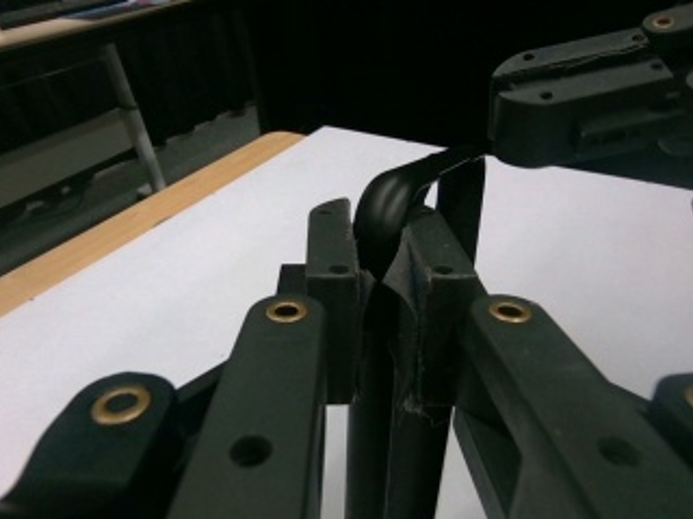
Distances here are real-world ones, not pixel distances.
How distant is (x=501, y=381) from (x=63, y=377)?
0.333m

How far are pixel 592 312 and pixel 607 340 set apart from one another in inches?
1.01

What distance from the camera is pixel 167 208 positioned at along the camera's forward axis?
527 mm

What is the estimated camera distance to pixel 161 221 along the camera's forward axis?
0.504 meters

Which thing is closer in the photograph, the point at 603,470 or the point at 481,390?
the point at 603,470

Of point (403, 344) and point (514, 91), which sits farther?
point (514, 91)

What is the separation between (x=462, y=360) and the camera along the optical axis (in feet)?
0.271

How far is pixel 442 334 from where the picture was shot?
85mm

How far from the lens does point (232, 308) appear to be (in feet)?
1.164

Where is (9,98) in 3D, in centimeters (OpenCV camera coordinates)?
(-120.7, -57.8, 165.3)

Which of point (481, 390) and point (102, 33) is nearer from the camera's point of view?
point (481, 390)

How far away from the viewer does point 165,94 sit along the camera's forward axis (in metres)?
2.185

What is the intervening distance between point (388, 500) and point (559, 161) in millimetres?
103

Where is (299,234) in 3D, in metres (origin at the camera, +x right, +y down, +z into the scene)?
(-0.043, -0.023, 0.429)

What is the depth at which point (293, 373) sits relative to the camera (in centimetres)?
6.3

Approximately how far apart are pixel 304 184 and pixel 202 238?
0.127 metres

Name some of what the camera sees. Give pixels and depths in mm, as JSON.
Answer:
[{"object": "case", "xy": [390, 197], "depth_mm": 105}]

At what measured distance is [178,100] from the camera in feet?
7.373
